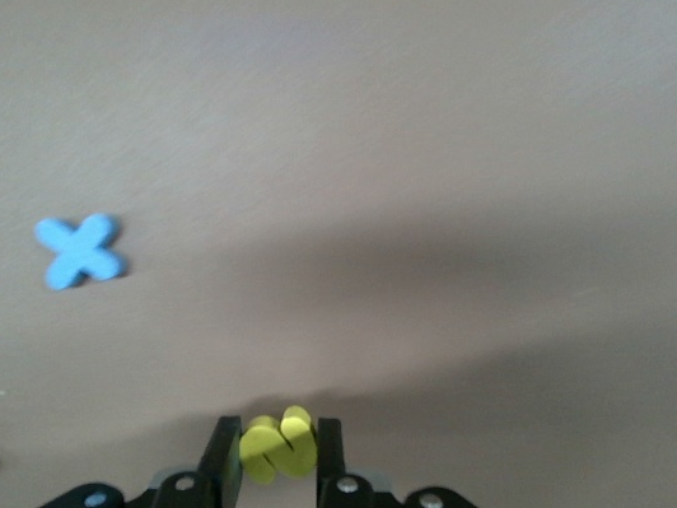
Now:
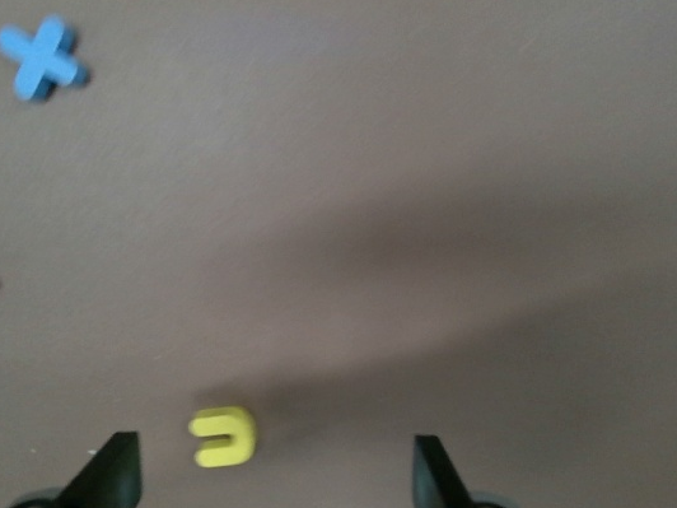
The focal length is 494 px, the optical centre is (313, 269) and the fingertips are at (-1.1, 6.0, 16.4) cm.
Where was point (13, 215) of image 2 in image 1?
[24, 394]
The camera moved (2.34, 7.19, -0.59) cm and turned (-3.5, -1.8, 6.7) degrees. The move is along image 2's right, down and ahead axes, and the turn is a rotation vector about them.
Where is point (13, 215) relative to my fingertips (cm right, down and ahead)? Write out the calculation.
Same point in image 1: (24, 394)
Lens distortion: small
Without the rotation = (24, 394) rotated by (3.5, 1.8, -6.7) degrees = (63, 391)
Shift in y = 391 - 215 = 176 px
Pixels from centre = 391 - 269 = 122 px
Depth = (focal length · move down - pixels from centre · move ahead) / shift = (494 · 7.19 - 122 · (-0.59)) / 176 = (3551.86 - (-71.98)) / 176 = 3623.84 / 176 = 20.6 cm
Right of the camera ≈ -12.7 cm
Down from the camera ≈ -2.3 cm
From the fingertips = (right, down, depth) - fingertips = (-12.7, -2.3, 20.6) - (-1.1, 6.0, 16.4) = (-11.6, -8.3, 4.2) cm
Would the fingertips close on that exact spot? no
